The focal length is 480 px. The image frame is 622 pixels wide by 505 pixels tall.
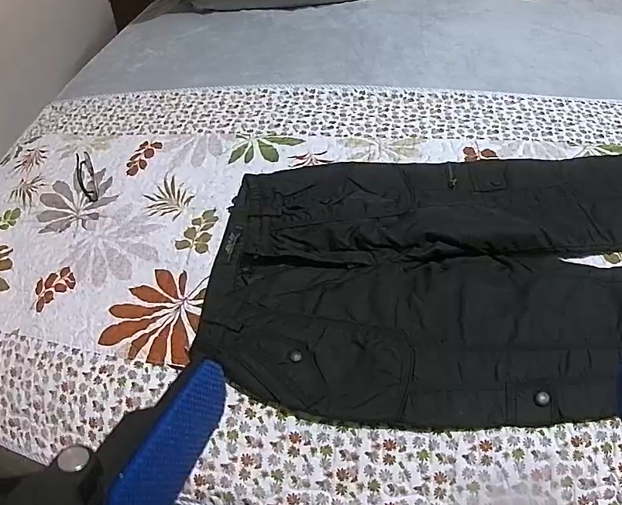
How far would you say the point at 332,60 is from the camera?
100.1 cm

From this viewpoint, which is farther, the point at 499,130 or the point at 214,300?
the point at 499,130

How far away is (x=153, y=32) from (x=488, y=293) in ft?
3.92

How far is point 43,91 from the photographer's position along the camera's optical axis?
5.298ft

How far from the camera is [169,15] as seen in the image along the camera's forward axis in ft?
4.33

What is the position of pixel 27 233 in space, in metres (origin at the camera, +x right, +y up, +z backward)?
(-0.493, 0.025, -0.712)

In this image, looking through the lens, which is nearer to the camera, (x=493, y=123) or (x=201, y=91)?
(x=493, y=123)

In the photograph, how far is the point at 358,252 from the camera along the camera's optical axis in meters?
0.61

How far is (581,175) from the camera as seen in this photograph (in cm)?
66.3

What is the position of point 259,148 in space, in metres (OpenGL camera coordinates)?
(-0.093, 0.179, -0.820)

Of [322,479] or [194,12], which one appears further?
[194,12]

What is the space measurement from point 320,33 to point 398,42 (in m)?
0.20

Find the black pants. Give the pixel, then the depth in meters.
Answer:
[496, 294], 0.545 meters

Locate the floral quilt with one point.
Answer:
(54, 255)

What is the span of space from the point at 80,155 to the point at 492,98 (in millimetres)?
817

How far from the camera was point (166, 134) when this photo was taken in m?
0.87

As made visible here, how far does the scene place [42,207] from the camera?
75.2cm

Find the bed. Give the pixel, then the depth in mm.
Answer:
(418, 46), 1005 mm

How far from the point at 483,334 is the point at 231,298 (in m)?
0.31

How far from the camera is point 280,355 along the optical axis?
53.3 cm
